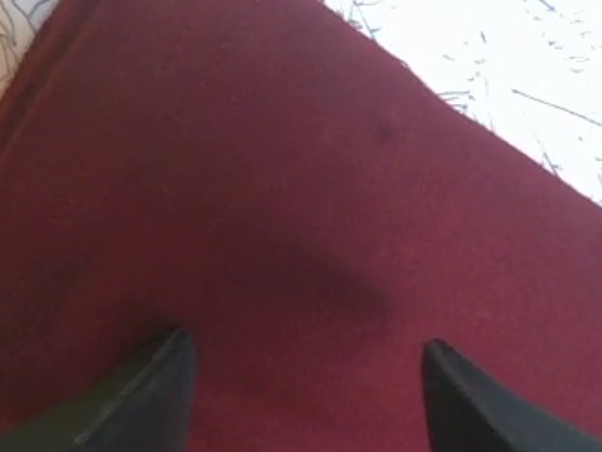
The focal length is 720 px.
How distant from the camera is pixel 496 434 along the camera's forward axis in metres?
0.089

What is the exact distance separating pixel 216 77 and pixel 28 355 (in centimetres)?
6.5

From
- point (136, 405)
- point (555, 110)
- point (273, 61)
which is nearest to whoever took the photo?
point (136, 405)

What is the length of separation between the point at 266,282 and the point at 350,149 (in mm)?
33

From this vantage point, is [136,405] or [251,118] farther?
[251,118]

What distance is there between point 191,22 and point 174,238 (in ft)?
0.135

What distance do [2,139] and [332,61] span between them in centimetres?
6.2

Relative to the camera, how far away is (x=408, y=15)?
0.142 metres

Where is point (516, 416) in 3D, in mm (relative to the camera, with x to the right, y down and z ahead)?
(30, 26, 97)

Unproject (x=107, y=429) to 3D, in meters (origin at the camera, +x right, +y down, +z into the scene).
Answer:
(-0.026, 0.027, 0.094)

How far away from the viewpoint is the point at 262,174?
14.2 centimetres

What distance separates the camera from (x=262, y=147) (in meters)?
0.140

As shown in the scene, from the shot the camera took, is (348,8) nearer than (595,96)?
Yes

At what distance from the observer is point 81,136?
0.130 metres

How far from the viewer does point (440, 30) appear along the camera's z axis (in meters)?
0.145

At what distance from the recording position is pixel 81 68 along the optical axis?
0.126 metres

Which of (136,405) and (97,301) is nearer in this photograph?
(136,405)

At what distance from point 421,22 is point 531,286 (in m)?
0.071

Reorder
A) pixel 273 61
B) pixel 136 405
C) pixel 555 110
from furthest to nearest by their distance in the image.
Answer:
1. pixel 555 110
2. pixel 273 61
3. pixel 136 405

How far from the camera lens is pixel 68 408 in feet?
0.330

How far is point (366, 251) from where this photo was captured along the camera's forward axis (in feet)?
0.506

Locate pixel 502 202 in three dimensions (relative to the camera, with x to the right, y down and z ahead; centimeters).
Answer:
(4.6, -0.5, 16.3)

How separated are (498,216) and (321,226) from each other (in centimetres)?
4.4
